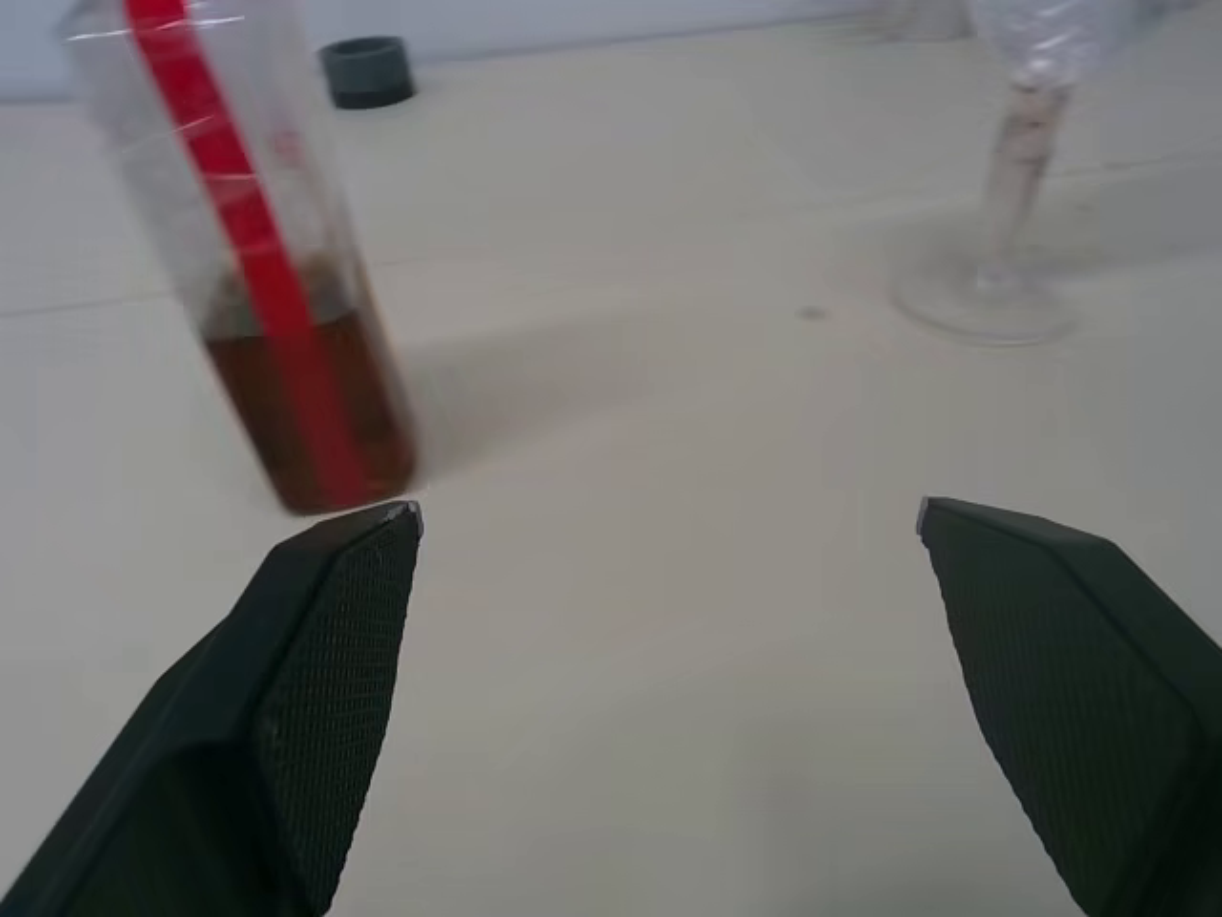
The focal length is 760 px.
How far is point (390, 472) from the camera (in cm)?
23.0
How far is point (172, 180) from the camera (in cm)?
16.6
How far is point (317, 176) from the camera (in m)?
0.180
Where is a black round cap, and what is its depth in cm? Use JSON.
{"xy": [367, 71], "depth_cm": 53.5}
